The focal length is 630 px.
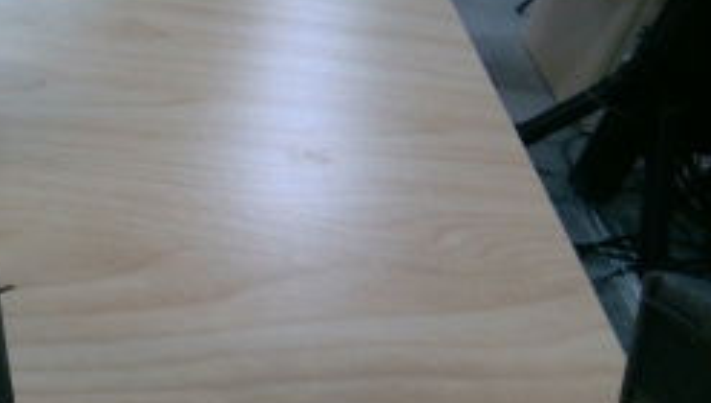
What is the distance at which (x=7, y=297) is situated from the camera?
168 millimetres

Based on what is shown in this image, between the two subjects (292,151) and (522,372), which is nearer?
(522,372)

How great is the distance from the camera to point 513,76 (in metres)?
2.030

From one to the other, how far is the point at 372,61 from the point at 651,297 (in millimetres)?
265

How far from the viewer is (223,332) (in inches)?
6.94

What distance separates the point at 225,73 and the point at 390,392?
0.184 m

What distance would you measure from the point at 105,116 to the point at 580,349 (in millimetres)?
196

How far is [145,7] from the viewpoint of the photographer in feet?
1.111

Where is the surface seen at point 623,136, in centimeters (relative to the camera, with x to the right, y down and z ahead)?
(55.8, -13.2, 143.8)

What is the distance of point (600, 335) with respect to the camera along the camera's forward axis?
0.211 m

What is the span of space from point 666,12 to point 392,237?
128.8cm

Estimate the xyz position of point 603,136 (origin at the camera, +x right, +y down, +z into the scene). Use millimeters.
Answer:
(528, -136, 1468)

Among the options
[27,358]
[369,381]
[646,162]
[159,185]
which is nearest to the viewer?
[27,358]

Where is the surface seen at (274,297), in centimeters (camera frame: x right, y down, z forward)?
(-2.5, 3.0, 19.2)

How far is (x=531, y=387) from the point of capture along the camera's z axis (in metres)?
0.187

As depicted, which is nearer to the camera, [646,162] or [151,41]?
[151,41]

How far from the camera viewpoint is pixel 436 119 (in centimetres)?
30.3

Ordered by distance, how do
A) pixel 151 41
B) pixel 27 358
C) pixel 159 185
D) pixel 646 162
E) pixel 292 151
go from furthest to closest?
pixel 646 162, pixel 151 41, pixel 292 151, pixel 159 185, pixel 27 358

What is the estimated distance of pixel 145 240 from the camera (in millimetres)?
198

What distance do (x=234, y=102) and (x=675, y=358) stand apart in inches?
8.89

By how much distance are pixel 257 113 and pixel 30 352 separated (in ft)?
0.491

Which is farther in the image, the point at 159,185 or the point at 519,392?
the point at 159,185

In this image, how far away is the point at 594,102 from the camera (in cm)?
140.7
